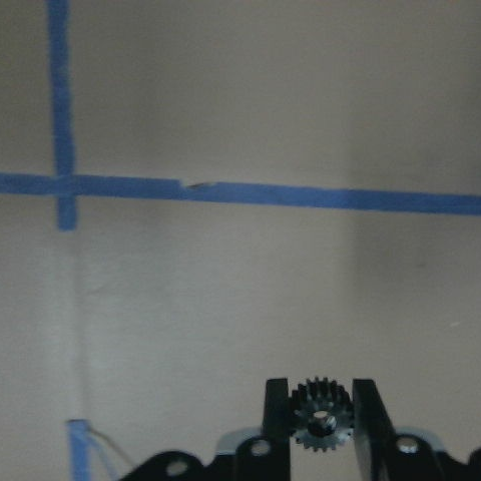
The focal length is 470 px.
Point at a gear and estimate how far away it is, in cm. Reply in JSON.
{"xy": [320, 403], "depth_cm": 14.7}
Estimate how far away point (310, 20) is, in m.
0.208
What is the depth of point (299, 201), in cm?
22.4
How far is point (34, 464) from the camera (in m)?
0.251
